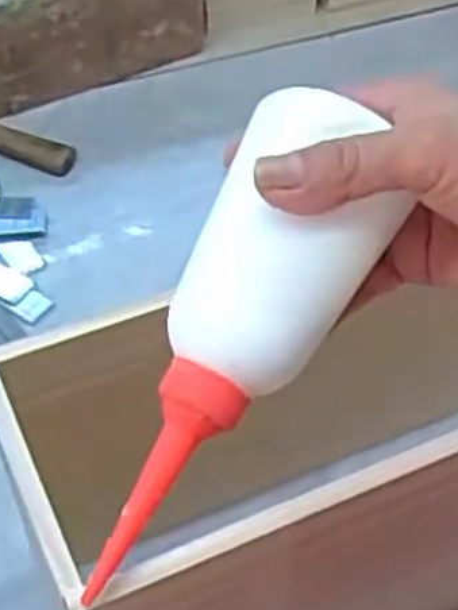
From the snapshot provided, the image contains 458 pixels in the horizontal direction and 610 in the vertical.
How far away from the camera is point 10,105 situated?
77.7 cm

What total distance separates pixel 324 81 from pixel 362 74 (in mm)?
34

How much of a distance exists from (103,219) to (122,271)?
5.4cm

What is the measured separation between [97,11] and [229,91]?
13.6 cm

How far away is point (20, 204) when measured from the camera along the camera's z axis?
71.3cm

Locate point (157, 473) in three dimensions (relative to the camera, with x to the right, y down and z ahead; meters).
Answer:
(-0.024, 0.056, 0.312)

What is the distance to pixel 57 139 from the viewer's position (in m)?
0.747

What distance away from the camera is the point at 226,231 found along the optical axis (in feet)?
1.023

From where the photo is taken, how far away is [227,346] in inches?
12.06

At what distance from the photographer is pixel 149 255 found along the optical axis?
2.309ft

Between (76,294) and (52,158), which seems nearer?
(76,294)

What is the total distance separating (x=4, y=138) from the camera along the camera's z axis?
29.40 inches

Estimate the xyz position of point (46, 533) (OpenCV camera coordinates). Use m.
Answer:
(-0.064, 0.080, 0.327)

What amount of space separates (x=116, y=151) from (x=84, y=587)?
0.498m

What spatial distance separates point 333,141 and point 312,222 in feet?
0.087

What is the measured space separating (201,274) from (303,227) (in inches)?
1.45

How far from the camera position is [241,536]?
0.324 metres

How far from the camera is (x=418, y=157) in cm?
29.3

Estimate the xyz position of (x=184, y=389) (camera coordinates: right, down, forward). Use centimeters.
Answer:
(-1.5, 2.8, 31.2)
